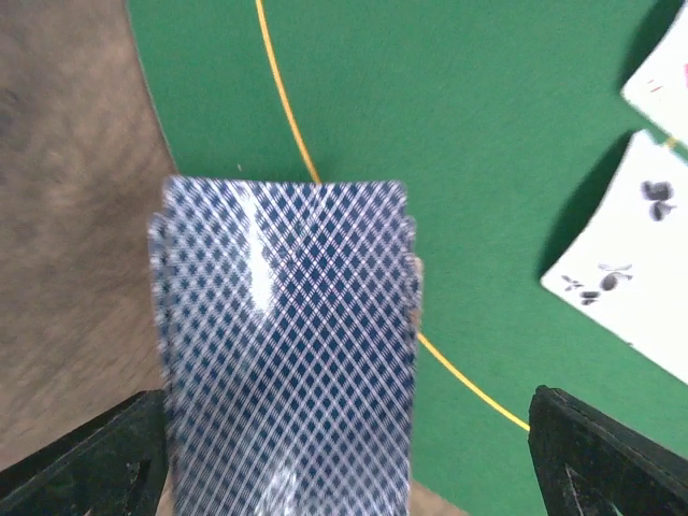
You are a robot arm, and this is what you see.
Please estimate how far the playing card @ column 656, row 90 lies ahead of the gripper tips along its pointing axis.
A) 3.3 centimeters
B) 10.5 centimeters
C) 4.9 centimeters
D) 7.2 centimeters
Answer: D)
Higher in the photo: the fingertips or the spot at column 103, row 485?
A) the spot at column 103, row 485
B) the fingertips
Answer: B)
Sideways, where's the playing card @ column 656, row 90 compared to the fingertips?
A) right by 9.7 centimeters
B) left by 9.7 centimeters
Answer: A)
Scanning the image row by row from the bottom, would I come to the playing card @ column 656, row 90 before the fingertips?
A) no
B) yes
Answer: A)
